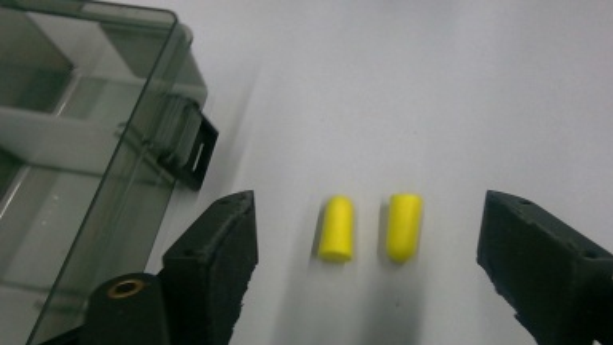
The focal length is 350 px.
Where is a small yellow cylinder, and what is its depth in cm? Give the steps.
Location: (334, 251)
Endpoints: (334, 261), (337, 197)
Span in the image = sqrt((337 - 334)**2 + (261 - 197)**2) = 64 px
Real span ~ 2.4 cm
Depth = focal length * real span / span in the image = 350 * 2.4 / 64 = 13.1 cm
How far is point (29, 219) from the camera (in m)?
0.133
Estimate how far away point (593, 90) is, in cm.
17.5
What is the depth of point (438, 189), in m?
0.150
